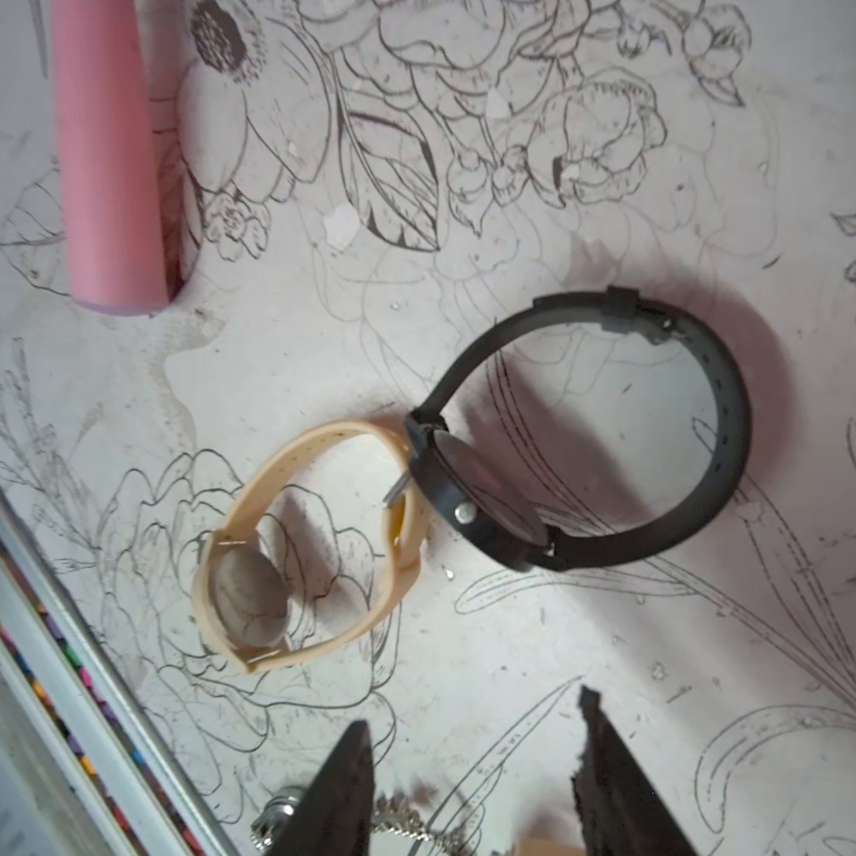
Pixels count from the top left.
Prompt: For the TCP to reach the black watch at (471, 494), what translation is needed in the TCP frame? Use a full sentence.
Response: The fingertips will meet the black watch at (471, 494) after a gripper-frame move of 0.2 cm to the left, 3.3 cm up and 3.1 cm forward.

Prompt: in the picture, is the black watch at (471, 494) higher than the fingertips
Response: Yes.

